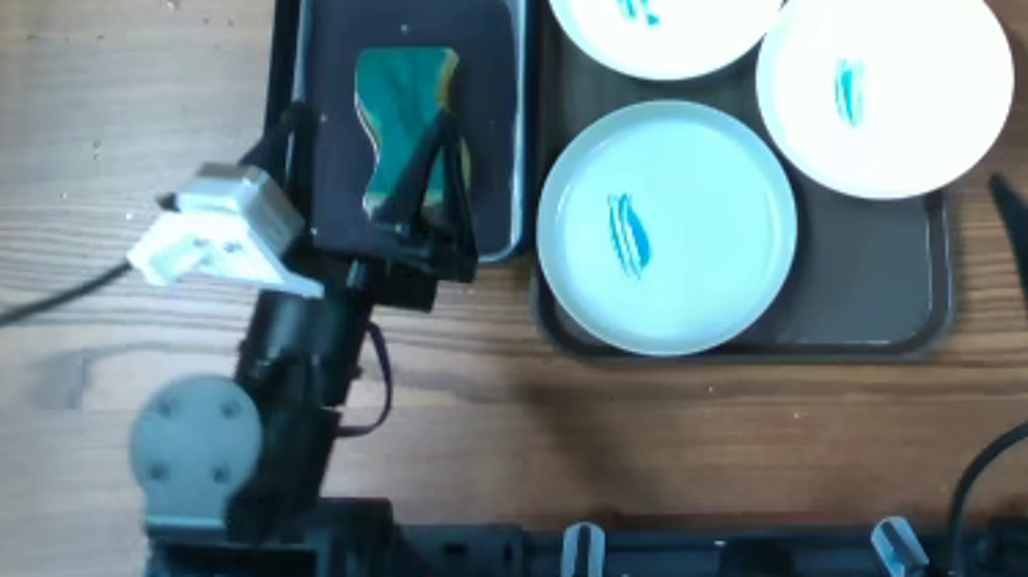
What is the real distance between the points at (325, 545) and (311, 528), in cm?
1.0
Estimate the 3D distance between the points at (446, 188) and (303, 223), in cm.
10.8
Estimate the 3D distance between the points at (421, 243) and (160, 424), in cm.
14.0
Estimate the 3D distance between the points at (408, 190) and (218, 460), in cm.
15.2
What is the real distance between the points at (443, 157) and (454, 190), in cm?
1.8
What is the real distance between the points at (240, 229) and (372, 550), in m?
0.20
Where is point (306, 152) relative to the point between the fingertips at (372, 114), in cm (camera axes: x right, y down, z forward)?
-4.3, 2.2, 2.3
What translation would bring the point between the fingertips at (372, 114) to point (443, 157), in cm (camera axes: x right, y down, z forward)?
4.4, 2.3, -2.4
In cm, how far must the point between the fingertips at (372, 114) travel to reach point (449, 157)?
5.8
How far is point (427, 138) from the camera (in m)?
0.64
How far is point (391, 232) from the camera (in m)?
0.60
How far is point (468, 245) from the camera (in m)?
0.65
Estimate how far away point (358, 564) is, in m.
0.69
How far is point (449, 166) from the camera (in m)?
0.66
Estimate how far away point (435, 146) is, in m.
0.65
